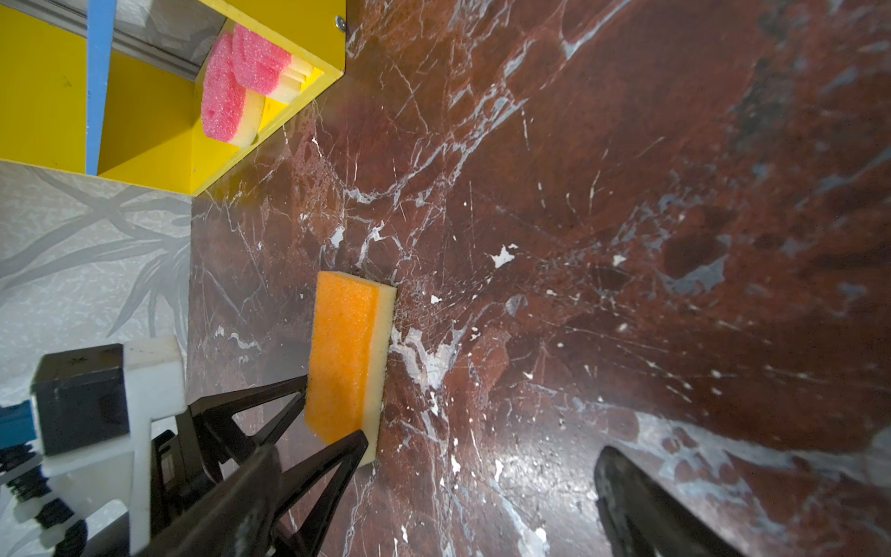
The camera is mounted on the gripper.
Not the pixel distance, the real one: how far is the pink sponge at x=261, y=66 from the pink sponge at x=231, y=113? 4.1 in.
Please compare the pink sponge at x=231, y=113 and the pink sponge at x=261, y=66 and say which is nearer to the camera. The pink sponge at x=261, y=66.
